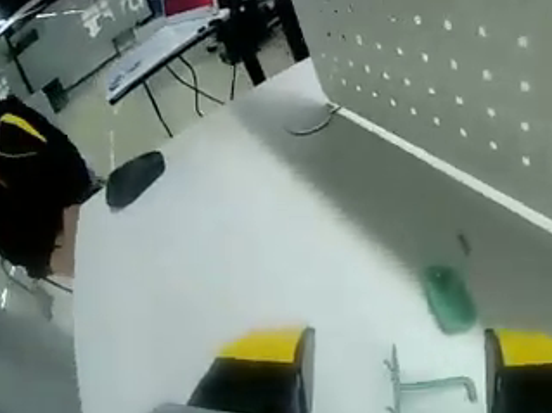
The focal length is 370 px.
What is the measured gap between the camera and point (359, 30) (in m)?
0.257

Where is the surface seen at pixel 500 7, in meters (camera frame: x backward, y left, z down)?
(-0.129, -0.101, -0.094)

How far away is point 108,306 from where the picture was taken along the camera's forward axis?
33.2 cm

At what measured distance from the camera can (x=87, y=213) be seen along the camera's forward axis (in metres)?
0.503

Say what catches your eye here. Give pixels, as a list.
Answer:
- wire hook (435, 384)

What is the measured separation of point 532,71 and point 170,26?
0.837 m

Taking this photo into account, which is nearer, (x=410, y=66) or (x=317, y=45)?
(x=410, y=66)

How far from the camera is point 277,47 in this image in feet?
11.494

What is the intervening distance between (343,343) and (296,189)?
0.523ft

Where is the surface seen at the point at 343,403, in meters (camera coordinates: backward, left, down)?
(-0.183, -0.029, 0.111)

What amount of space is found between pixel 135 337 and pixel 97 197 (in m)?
0.307

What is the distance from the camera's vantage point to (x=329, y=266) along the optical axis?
256 millimetres

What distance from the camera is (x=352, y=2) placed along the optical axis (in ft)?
0.792

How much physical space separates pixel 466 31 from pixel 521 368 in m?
0.169

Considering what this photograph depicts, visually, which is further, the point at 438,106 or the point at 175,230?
the point at 175,230

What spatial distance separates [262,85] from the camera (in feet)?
1.826

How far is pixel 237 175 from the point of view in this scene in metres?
0.393

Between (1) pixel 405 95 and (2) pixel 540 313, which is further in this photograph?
(1) pixel 405 95
